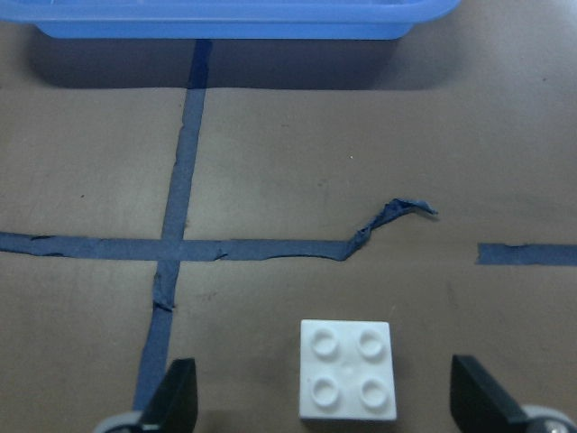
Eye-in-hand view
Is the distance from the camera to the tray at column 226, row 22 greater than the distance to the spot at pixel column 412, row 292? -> Yes
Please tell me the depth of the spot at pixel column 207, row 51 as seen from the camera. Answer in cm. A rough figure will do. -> 24cm
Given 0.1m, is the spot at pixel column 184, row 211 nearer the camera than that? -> No
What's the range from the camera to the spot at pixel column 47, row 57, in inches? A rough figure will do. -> 9in
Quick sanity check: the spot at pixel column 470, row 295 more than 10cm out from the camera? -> Yes
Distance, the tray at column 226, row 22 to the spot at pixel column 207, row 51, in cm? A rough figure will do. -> 4cm
